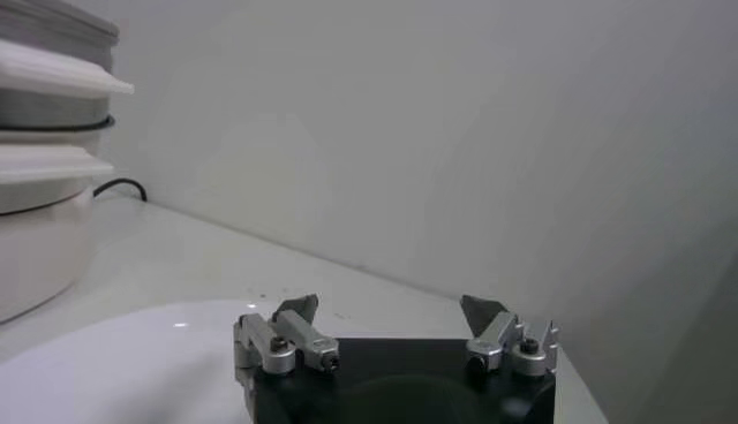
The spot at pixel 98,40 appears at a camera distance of 27.3 centimeters.
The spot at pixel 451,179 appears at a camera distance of 50.4 centimeters.
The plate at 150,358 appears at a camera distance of 26.1 centimeters.
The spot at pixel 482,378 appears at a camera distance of 14.2 centimeters.
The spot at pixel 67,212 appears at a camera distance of 29.3 centimeters.
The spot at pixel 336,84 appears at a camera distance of 51.1 centimeters.
